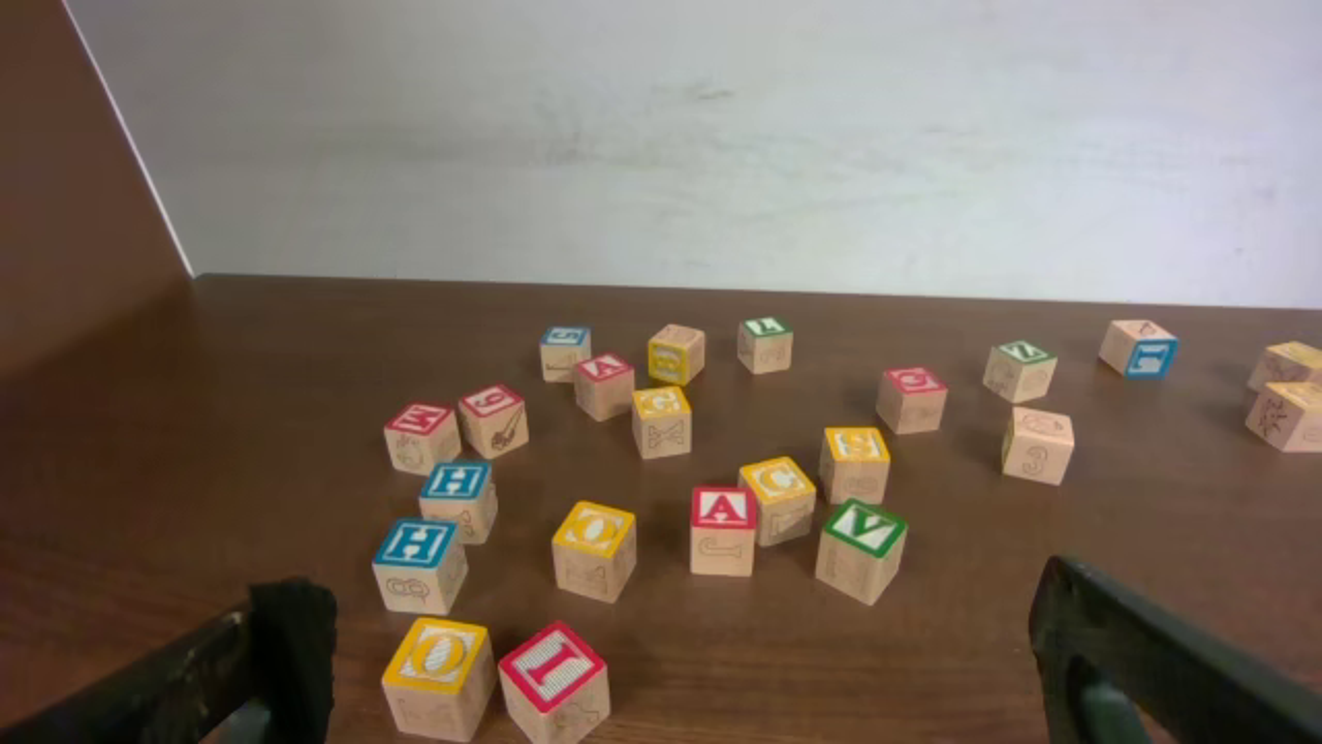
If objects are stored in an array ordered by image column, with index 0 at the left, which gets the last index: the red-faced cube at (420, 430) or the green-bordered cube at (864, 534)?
The green-bordered cube.
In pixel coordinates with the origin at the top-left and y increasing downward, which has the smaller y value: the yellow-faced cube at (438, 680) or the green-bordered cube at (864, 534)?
The green-bordered cube.
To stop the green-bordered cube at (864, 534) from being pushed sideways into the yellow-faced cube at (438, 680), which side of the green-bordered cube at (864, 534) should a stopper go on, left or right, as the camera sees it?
Left.
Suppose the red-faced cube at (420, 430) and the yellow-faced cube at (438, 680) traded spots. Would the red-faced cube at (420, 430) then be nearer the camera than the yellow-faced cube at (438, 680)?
Yes.
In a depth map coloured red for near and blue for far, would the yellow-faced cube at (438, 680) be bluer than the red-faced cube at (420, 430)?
No.
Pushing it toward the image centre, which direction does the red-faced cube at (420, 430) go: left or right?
Right.
